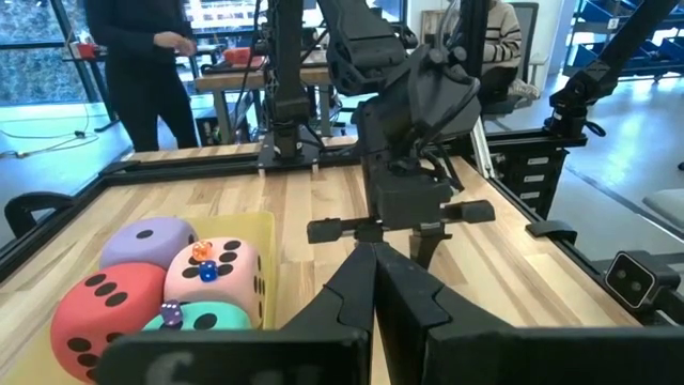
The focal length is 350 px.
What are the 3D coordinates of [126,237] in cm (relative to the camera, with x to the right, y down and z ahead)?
(-23.5, 4.6, 37.2)

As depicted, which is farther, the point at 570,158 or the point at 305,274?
the point at 570,158

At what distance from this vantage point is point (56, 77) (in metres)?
3.960

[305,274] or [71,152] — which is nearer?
[305,274]

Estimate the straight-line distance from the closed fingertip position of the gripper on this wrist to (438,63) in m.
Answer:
0.216

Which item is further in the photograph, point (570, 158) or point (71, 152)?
point (71, 152)

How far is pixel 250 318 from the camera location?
30.9cm

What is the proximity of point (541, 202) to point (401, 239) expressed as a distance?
18.50 inches

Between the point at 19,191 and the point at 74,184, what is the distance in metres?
0.366

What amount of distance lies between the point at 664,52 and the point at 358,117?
5406mm

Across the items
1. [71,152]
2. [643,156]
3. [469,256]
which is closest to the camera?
[469,256]

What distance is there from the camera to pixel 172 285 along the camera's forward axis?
0.308 m

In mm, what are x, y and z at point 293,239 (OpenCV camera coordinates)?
(-73, 62, 499)

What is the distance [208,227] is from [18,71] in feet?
16.945

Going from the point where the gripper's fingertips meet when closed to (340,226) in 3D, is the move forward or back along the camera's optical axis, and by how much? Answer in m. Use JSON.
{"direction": "forward", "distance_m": 0.219}

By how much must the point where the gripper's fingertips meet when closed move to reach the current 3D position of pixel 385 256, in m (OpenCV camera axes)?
(0.001, -0.003, -0.015)

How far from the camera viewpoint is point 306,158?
0.697m

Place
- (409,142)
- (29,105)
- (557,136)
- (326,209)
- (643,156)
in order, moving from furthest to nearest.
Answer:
(29,105)
(643,156)
(557,136)
(326,209)
(409,142)

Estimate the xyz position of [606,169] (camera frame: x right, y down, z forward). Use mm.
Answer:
(1960, -196, 2562)

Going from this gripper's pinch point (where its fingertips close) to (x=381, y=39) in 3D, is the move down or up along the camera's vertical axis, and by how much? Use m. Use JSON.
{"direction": "up", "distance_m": 0.177}

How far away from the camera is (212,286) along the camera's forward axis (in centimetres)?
30.1

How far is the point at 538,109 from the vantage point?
10.556 feet

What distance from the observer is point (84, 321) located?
10.70 inches

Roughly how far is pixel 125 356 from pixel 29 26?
5335 mm

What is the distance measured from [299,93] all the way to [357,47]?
12.13 inches

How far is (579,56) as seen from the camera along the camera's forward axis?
12.065 feet

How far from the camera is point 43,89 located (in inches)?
157.93
